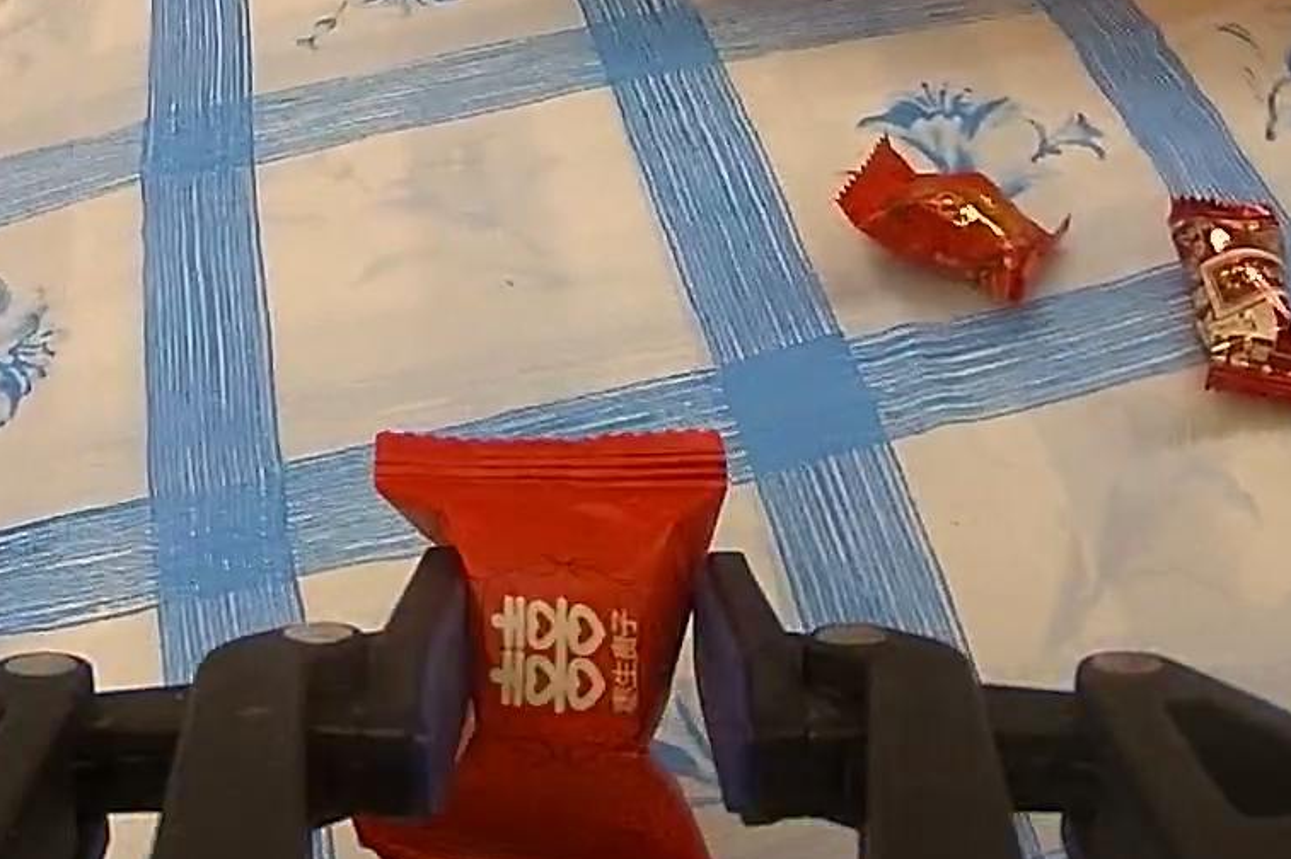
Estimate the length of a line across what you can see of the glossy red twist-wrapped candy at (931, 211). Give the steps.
Real size ≈ 4.5 cm
Endpoints: (852, 178), (1043, 259)
Size in pixels = √((1043 - 852)² + (259 - 178)²) = 207 px
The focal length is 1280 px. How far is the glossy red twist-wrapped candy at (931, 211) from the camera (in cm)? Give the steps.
Distance from the camera = focal length × real size / size in pixels = 1280 × 4.5 / 207 = 27.8 cm
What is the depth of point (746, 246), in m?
0.280
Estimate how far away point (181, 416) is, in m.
0.261
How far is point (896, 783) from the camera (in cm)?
7.8
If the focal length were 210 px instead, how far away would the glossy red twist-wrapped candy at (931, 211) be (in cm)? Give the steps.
Distance from the camera = focal length × real size / size in pixels = 210 × 4.5 / 207 = 4.6 cm
